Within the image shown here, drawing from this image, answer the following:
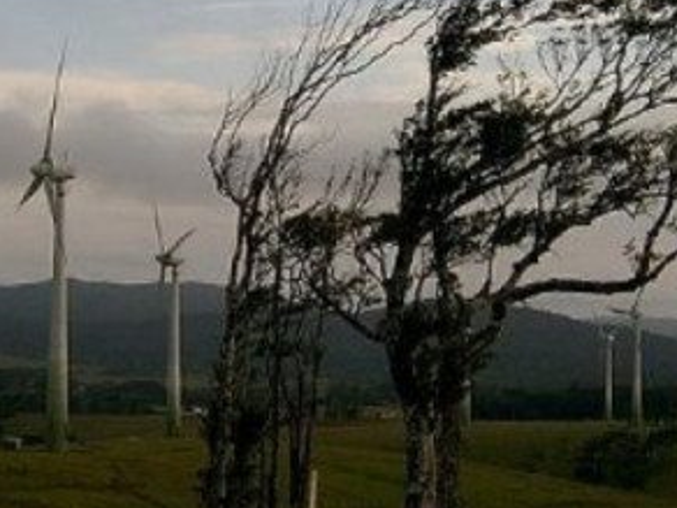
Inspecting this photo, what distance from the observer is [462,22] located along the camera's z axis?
38.9 m

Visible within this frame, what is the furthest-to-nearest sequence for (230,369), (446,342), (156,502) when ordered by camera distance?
1. (156,502)
2. (230,369)
3. (446,342)

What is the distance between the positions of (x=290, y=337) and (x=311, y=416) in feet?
9.62

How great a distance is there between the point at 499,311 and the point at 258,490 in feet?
54.1

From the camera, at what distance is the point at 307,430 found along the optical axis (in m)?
56.1

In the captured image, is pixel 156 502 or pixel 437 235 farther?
pixel 156 502

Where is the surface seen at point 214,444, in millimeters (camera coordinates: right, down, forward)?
(-3542, 5430, 49967)

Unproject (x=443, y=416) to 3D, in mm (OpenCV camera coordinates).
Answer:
(2288, 3517, 37870)

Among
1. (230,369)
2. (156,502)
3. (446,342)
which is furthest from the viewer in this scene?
(156,502)

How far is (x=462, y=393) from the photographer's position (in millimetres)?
37111

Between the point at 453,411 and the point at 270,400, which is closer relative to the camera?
the point at 453,411

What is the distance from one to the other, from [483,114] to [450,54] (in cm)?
182

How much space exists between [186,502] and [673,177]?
46.3 m

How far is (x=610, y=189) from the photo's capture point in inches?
1486

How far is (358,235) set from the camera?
4431cm

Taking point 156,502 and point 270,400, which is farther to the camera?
point 156,502

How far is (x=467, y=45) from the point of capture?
38805 millimetres

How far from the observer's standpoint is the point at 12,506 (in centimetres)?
7197

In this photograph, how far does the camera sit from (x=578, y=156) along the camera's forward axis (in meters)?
37.9

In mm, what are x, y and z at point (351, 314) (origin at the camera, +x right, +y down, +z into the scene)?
(302, 1422, 41205)

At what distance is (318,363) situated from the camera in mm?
57957

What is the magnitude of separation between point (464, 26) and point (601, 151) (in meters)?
4.21

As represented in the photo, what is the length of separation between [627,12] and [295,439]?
22.9 metres
